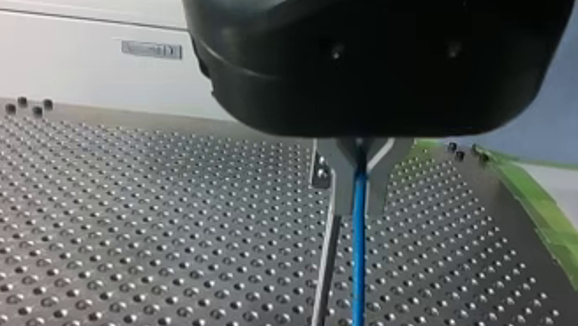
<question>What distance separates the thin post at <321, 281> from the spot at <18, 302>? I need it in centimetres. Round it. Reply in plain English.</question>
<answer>Best guess: 18 cm.</answer>
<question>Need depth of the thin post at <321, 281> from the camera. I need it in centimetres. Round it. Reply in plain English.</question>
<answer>Depth: 30 cm.</answer>
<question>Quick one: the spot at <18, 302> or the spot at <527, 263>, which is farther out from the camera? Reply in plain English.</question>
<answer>My answer is the spot at <527, 263>.</answer>
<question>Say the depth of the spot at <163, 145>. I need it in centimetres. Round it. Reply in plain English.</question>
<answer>Close to 58 cm.</answer>
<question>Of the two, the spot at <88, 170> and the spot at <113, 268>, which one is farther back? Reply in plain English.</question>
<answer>That's the spot at <88, 170>.</answer>
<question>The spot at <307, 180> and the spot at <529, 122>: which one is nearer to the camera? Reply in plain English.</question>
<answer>The spot at <307, 180> is closer to the camera.</answer>
